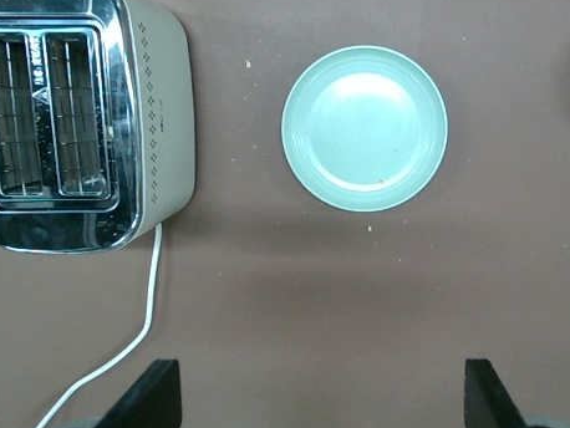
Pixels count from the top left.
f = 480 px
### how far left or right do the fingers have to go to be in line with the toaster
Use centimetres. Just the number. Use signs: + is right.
-24.2

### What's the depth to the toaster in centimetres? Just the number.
42.7

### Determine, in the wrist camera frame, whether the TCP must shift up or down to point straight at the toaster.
up

